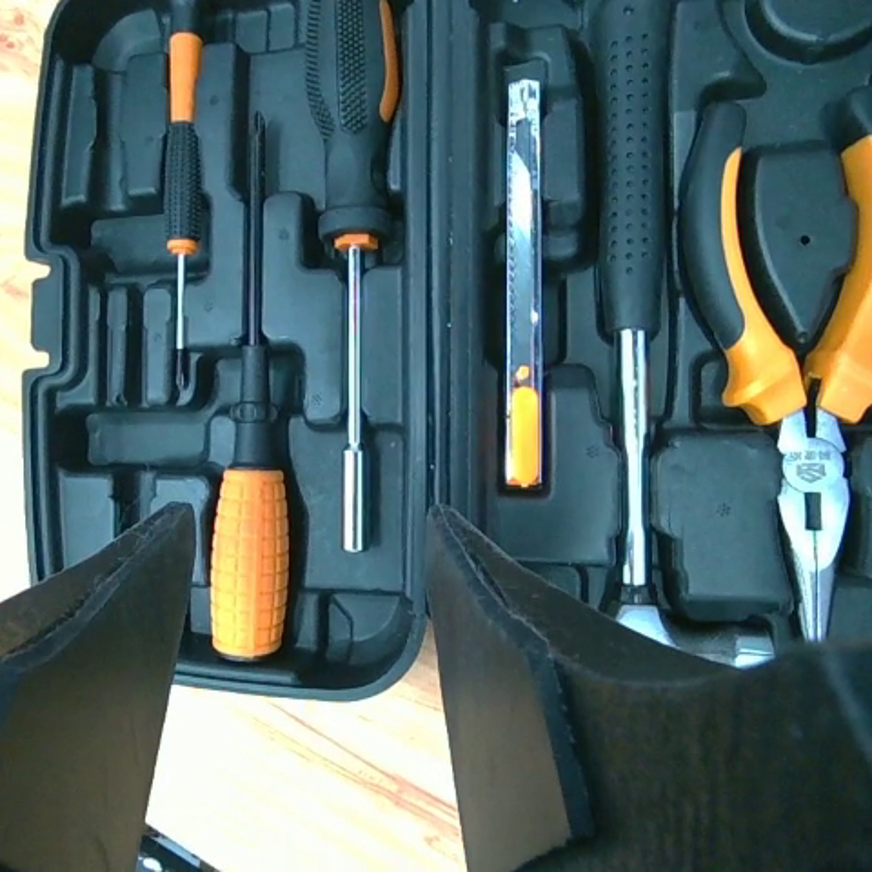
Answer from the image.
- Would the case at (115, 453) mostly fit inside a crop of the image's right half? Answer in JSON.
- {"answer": "no"}
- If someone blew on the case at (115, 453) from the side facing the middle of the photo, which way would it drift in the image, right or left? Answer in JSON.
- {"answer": "left"}
